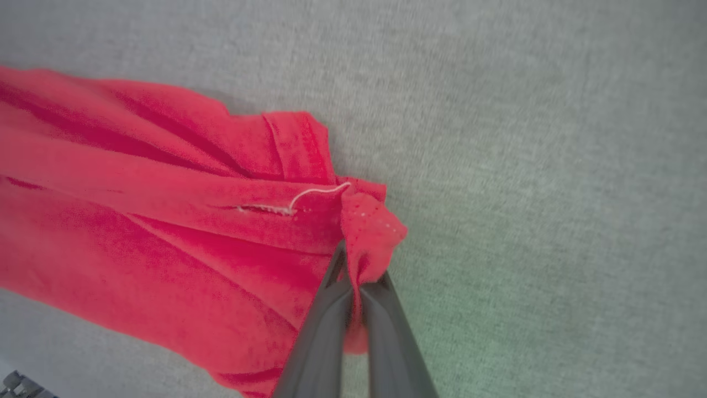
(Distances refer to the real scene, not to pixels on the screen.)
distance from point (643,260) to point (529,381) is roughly 6.8 cm
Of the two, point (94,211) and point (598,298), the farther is point (94,211).
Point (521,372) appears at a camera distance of 11.1 cm.
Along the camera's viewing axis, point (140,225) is 12.5 cm out.
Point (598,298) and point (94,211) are 22.8 cm apart.
